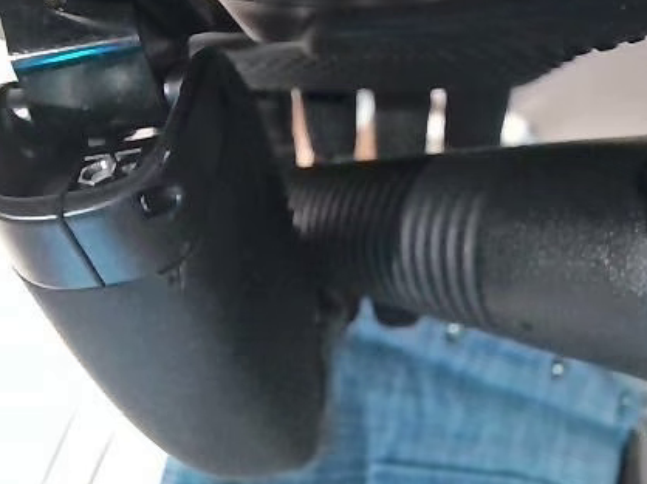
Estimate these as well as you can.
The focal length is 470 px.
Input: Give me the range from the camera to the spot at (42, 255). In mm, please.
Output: Looks like 61 mm.
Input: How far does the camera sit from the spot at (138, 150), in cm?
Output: The depth is 6.2 cm.
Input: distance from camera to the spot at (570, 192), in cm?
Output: 6.4 cm from the camera.
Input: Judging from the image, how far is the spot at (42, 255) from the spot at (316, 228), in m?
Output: Best guess: 0.044 m.
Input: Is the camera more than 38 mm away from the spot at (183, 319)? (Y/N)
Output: Y
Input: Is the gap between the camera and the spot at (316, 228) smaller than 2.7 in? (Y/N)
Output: N
